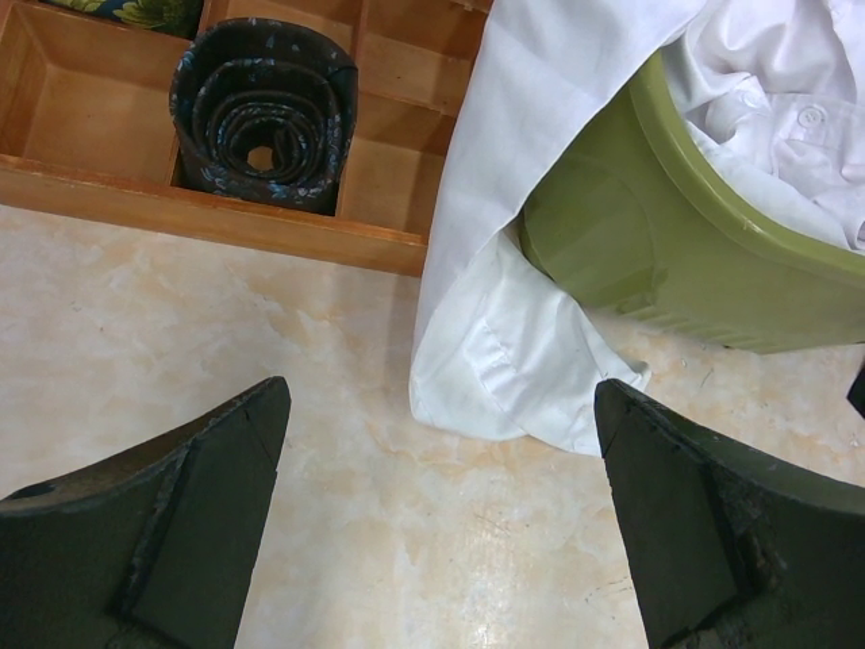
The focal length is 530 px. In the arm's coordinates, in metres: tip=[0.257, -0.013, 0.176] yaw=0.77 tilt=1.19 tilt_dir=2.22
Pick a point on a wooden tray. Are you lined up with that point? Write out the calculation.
Wooden tray: at (88, 142)
Where the gripper would land if lowered straight down: (363, 440)
Gap right in the image ≈ -0.162 m
Gap up in the image ≈ 0.157 m
Image right, in the arm's axes = (cos(yaw), sin(yaw)) = (cos(0.77), sin(0.77)) = (0.718, 0.696)
Image up, in the arm's axes = (-sin(yaw), cos(yaw)) = (-0.696, 0.718)
Move = gap right × image right + gap up × image up = -0.162 × (0.718, 0.696) + 0.157 × (-0.696, 0.718) = (-0.226, 0.000) m
Goal = tip + move = (0.257, -0.013) + (-0.226, 0.000) = (0.031, -0.013) m
Length of the move = √((-0.226)² + 0.000²) = 0.226 m
Lined up (within 0.02 m)? 0.226 ≥ 0.02, so no
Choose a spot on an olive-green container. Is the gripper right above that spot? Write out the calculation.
Olive-green container: at (635, 226)
Where the gripper would land if lowered straight down: (363, 440)
Gap right in the image ≈ 0.108 m
Gap up in the image ≈ 0.091 m
Image right, in the arm's axes = (cos(yaw), sin(yaw)) = (cos(0.77), sin(0.77)) = (0.718, 0.696)
Image up, in the arm's axes = (-sin(yaw), cos(yaw)) = (-0.696, 0.718)
Move = gap right × image right + gap up × image up = 0.108 × (0.718, 0.696) + 0.091 × (-0.696, 0.718) = (0.014, 0.141) m
Goal = tip + move = (0.257, -0.013) + (0.014, 0.141) = (0.271, 0.128) m
Length of the move = √(0.014² + 0.141²) = 0.142 m
Lined up (within 0.02 m)? 0.142 ≥ 0.02, so no
